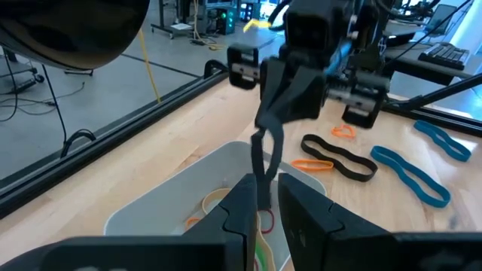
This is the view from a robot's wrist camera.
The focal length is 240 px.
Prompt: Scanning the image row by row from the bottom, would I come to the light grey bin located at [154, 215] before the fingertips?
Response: yes

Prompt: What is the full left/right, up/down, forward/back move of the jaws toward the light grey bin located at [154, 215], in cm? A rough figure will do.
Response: 10 centimeters to the left / 11 centimeters down / 11 centimeters forward

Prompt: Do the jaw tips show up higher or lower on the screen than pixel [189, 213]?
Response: higher

